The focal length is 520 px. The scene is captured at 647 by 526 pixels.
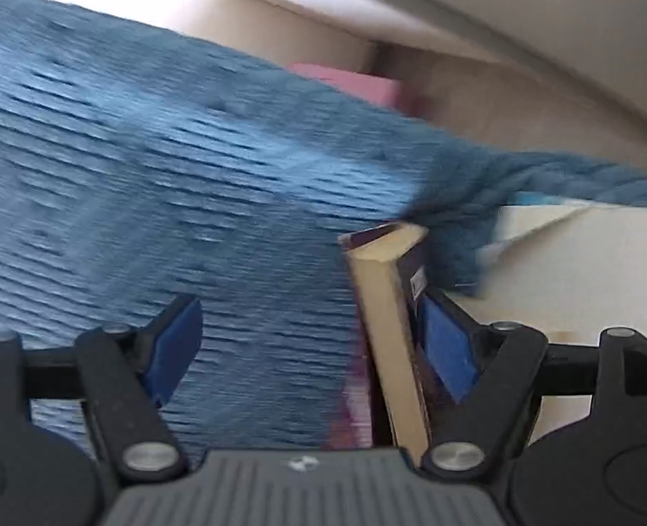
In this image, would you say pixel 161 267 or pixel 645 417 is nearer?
pixel 645 417

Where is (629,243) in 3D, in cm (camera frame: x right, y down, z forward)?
(10.5, -0.3, 16.0)

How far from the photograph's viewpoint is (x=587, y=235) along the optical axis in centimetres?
17.9

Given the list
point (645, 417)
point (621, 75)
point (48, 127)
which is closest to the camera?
point (645, 417)

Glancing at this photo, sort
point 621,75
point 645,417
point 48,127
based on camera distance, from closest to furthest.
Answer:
1. point 645,417
2. point 48,127
3. point 621,75

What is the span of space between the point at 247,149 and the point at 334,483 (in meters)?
0.19

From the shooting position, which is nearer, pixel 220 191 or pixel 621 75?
pixel 220 191

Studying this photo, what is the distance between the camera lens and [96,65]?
197 mm

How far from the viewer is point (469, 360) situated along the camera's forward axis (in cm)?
10.3

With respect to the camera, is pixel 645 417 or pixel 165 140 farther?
pixel 165 140

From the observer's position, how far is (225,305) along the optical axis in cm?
25.9

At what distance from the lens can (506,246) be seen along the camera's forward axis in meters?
0.22

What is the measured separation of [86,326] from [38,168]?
8.4 centimetres

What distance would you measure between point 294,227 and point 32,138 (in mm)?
130

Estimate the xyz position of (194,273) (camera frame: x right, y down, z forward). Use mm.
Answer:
(-62, 6, 249)

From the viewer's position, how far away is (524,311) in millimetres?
202

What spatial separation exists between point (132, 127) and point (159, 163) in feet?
0.07

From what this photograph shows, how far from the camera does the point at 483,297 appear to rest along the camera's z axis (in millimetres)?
228

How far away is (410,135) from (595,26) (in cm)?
12.9

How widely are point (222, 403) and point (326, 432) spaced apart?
0.06 meters

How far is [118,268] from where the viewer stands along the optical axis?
0.24 meters

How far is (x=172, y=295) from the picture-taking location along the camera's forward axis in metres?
0.25

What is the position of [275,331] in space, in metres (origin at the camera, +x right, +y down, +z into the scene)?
(-0.025, 0.036, 0.272)
